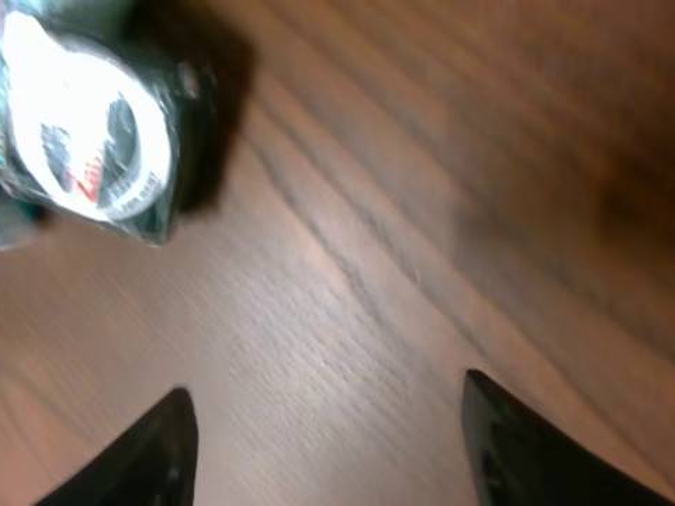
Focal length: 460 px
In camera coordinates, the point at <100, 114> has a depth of 14 cm.
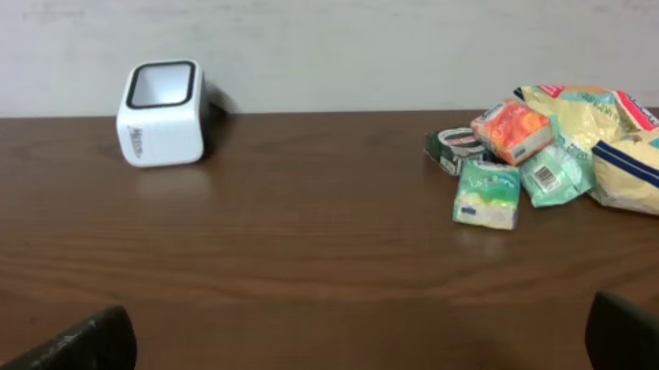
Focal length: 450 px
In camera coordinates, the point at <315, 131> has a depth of 57 cm.
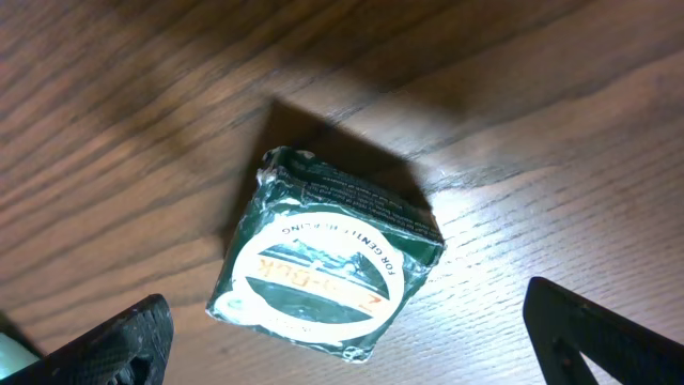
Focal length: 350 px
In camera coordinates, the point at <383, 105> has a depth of 11 cm.
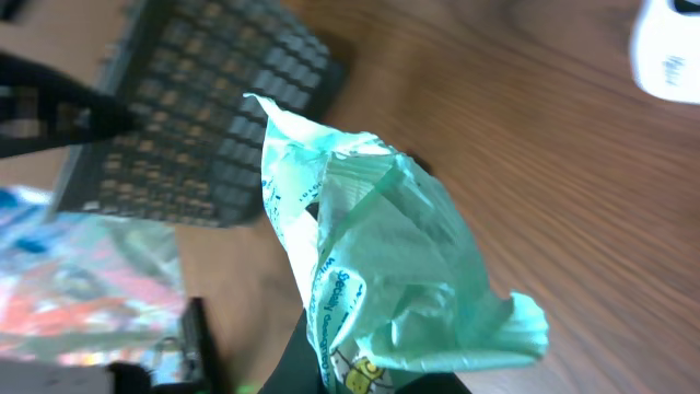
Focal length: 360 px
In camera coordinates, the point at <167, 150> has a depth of 46 cm.
